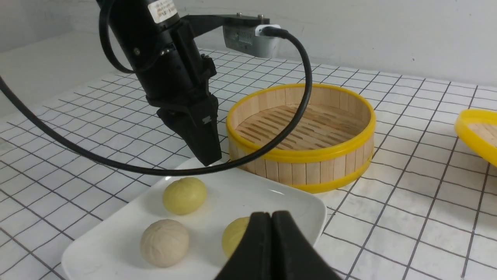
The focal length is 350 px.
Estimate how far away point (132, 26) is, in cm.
27.5
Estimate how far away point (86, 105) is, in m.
0.80
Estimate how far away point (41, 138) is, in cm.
68.7
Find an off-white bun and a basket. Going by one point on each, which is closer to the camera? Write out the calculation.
Off-white bun: pixel (164, 242), depth ≈ 36.4 cm
Basket: pixel (320, 158), depth ≈ 44.0 cm
Comparison: 36.4 < 44.0
Closer: off-white bun
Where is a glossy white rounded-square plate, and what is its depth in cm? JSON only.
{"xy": [101, 257], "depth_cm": 39.8}
